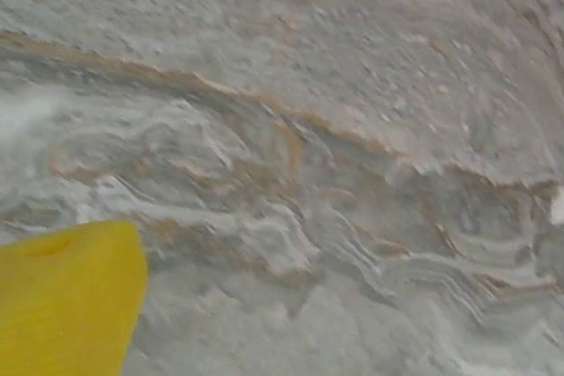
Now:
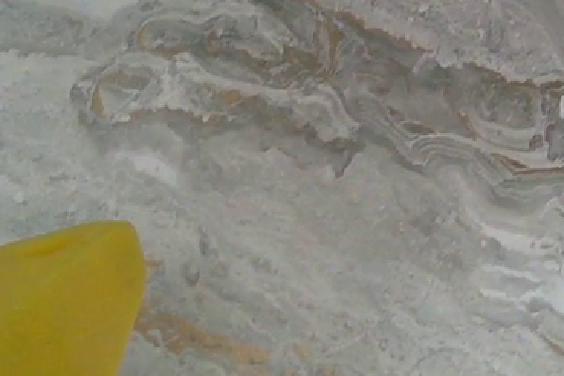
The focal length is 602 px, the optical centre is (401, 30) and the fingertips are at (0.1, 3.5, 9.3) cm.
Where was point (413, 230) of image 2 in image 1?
out of view
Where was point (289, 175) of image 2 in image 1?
[232, 321]
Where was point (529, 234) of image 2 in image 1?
[513, 368]
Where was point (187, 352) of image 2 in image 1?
out of view
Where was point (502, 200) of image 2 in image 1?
[483, 330]
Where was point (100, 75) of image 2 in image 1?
out of view
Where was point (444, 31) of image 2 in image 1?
[423, 129]
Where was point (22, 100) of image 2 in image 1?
out of view
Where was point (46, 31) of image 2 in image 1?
out of view
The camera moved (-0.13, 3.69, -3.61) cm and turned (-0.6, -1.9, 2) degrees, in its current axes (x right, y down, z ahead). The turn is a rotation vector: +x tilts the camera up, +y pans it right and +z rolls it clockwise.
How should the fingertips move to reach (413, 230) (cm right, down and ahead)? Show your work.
In image 1: out of view, so can't triangulate
Depth ≈ 24.3 cm
Right of the camera = (x - centre x) * depth / focal length = (413 - 401) * 24.3 / 602 = 0.5 cm
Down from the camera = (y - centre y) * depth / focal length = (230 - 30) * 24.3 / 602 = 8.1 cm
From the fingertips = (right, down, depth) - fingertips = (0.5, 8.1, 24.3) - (0.1, 3.5, 9.3) = (0.4, 4.6, 15.0) cm
Would closing now pinch that exact spot? no
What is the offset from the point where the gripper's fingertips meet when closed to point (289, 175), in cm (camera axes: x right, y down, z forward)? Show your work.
In image 1: (232, 321)
Lens distortion: small
Corrected for the turn = (232, 321) rotated by (0.6, 1.9, -2) degrees = (264, 316)
Disparity in y = 316 - 175 = 141 px
Pixels from centre = 316 - 30 = 286 px
Depth = (focal length * move down - pixels from centre * move ahead) / disparity = (602 * 3.69 - 286 * (-3.61)) / 141 = (2221.38 - (-1032.46)) / 141 = 3253.84 / 141 = 23.1 cm
Right of the camera = (x - centre x) * depth / focal length = (289 - 401) * 23.1 / 602 = -4.3 cm
Down from the camera = (y - centre y) * depth / focal length = (175 - 30) * 23.1 / 602 = 5.6 cm
From the fingertips = (right, down, depth) - fingertips = (-4.3, 5.6, 23.1) - (0.1, 3.5, 9.3) = (-4.4, 2.1, 13.8) cm
Would closing now pinch that exact spot? no
